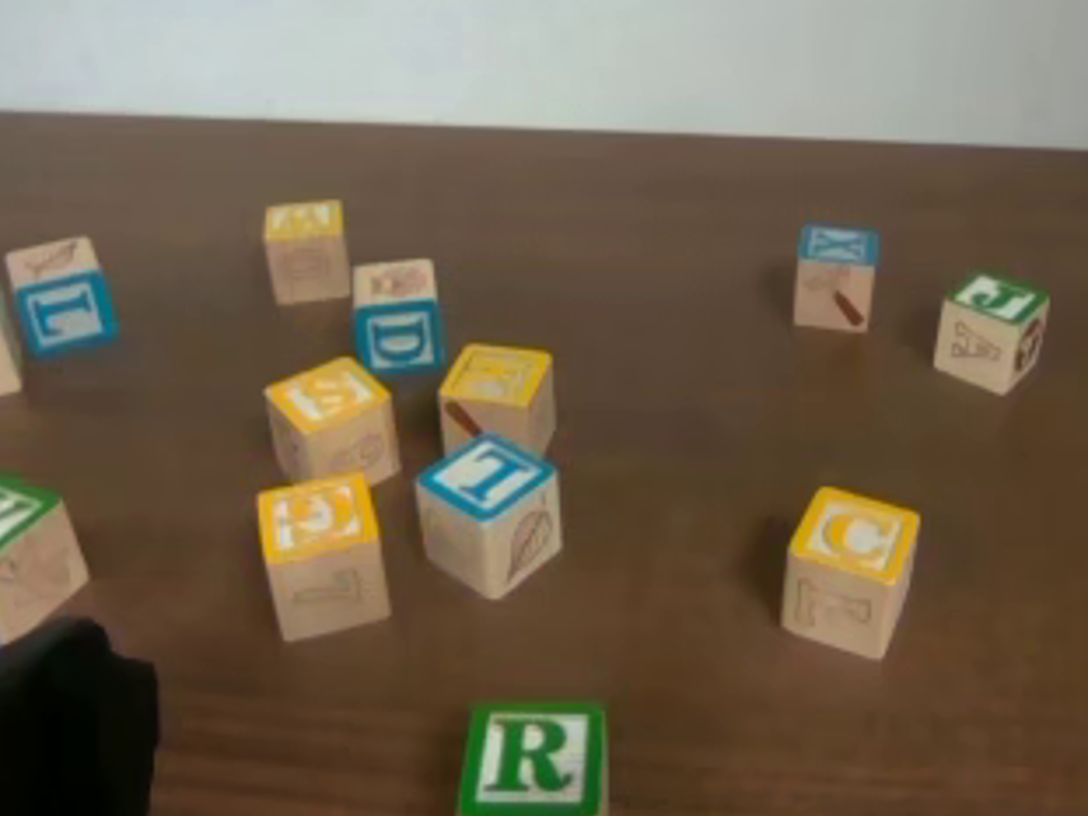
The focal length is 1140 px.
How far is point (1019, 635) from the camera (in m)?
0.32
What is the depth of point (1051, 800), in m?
0.28
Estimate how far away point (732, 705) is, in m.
0.30
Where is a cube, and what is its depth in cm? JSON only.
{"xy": [851, 551], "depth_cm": 30.5}
